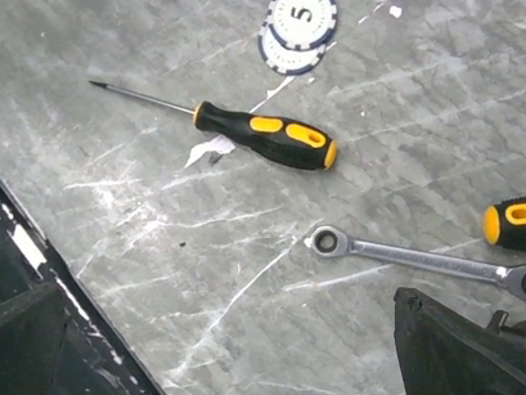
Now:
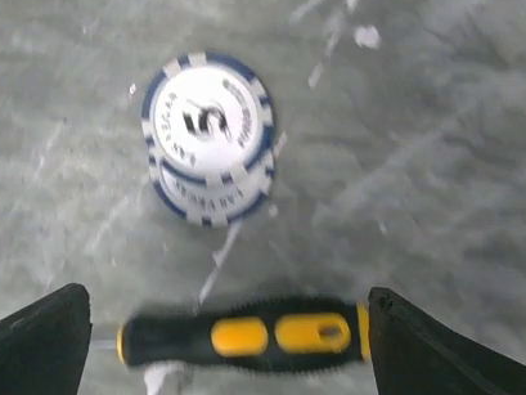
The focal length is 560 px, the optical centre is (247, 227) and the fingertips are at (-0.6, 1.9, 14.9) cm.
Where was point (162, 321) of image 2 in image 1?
[224, 110]
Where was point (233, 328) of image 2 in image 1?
[264, 119]
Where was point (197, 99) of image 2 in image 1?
[302, 2]
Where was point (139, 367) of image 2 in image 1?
[198, 134]
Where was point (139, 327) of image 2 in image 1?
[210, 106]
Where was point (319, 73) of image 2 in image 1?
[365, 19]
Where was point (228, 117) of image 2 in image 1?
[313, 17]
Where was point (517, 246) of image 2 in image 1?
[428, 154]
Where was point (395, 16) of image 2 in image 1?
[412, 7]
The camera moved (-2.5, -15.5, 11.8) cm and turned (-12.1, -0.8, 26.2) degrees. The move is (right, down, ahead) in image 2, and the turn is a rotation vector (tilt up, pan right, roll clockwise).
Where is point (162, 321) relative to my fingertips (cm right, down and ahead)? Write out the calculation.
In image 1: (224, 110)
Lens distortion: small
Corrected for the turn = (224, 110) rotated by (12.1, 0.8, -26.2) degrees = (150, 6)
Parallax in y = 6 - 321 = -315 px
Pixels from centre = 6 - 227 = -221 px
Depth = (focal length * move down - pixels from centre * move ahead) / parallax = (560 * (-15.5) - (-221) * 11.8) / (-315) = (-8680 - (-2607.8)) / (-315) = -6072.2 / (-315) = 19.3 cm
Right of the camera = (x - centre x) * depth / focal length = (162 - 247) * 19.3 / 560 = -2.9 cm
Down from the camera = (y - centre y) * depth / focal length = (321 - 227) * 19.3 / 560 = 3.2 cm
Offset = (right, down, depth) - fingertips = (-2.9, 3.2, 19.3) - (-0.6, 1.9, 14.9) = (-2.3, 1.3, 4.4) cm
Between the fingers? no
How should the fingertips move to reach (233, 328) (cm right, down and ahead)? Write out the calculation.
In image 1: (264, 119)
Lens distortion: small
Corrected for the turn = (264, 119) rotated by (12.1, 0.8, -26.2) degrees = (192, -4)
Parallax in y = -4 - 328 = -332 px
Pixels from centre = -4 - 227 = -231 px
Depth = (focal length * move down - pixels from centre * move ahead) / parallax = (560 * (-15.5) - (-231) * 11.8) / (-332) = (-8680 - (-2725.8)) / (-332) = -5954.2 / (-332) = 17.9 cm
Right of the camera = (x - centre x) * depth / focal length = (233 - 247) * 17.9 / 560 = -0.4 cm
Down from the camera = (y - centre y) * depth / focal length = (328 - 227) * 17.9 / 560 = 3.2 cm
Offset = (right, down, depth) - fingertips = (-0.4, 3.2, 17.9) - (-0.6, 1.9, 14.9) = (0.2, 1.3, 3.0) cm
Between the fingers? no
